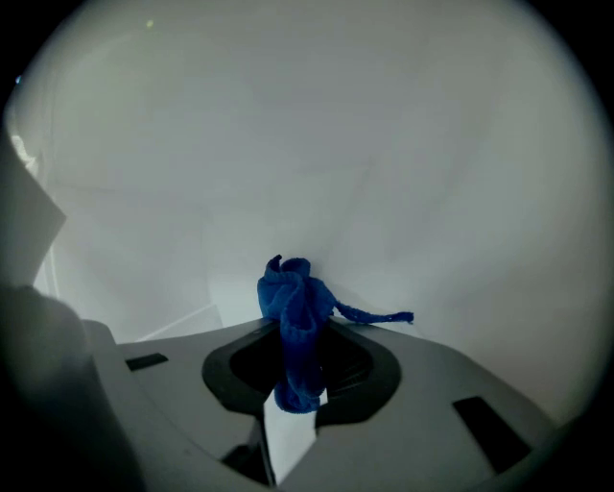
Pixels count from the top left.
Point to a bunched blue cloth, then give the depth in centimetres.

(293, 293), 9.9cm

